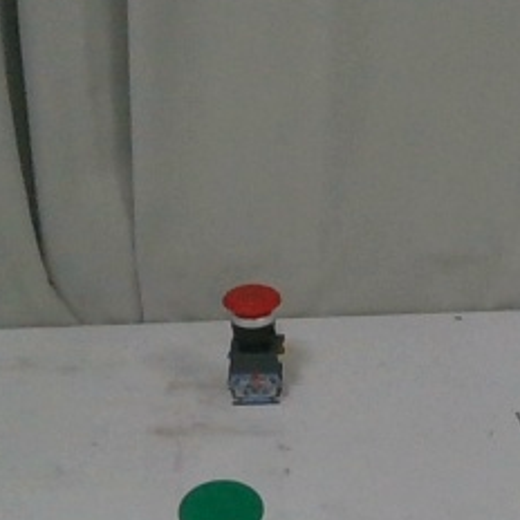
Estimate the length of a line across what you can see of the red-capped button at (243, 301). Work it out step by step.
Actual size ≈ 3.6 cm
Edges: (223, 301), (279, 301)
Apparent size = 279 − 223 = 56 px
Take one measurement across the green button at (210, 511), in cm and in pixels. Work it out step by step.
Actual size ≈ 3.7 cm
Edges: (180, 511), (263, 511)
Apparent size = 263 − 180 = 83 px
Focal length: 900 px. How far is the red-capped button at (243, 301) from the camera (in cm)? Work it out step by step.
Distance = focal length × actual size ÷ apparent size = 900 × 3.6 ÷ 56 = 57.9 cm
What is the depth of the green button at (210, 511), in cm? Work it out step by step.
Distance = focal length × actual size ÷ apparent size = 900 × 3.7 ÷ 83 = 40.1 cm
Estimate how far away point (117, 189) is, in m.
0.636
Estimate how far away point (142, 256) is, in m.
0.668
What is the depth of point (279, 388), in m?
0.602
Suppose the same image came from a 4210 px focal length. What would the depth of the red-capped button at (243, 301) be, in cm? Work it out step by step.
Distance = focal length × actual size ÷ apparent size = 4210 × 3.6 ÷ 56 = 270.6 cm
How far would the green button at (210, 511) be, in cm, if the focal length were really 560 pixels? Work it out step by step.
Distance = focal length × actual size ÷ apparent size = 560 × 3.7 ÷ 83 = 25.0 cm
